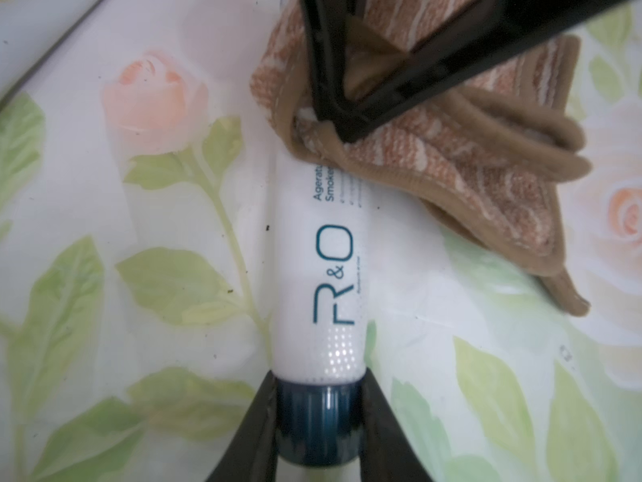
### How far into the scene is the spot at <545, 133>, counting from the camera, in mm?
About 82 millimetres.

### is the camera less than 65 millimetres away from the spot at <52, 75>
No.

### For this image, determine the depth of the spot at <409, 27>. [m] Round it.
About 0.08 metres.

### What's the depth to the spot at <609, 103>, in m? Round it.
About 0.13 metres.

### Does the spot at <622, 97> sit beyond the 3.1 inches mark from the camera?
Yes.

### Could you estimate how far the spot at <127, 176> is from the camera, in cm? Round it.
About 11 centimetres.

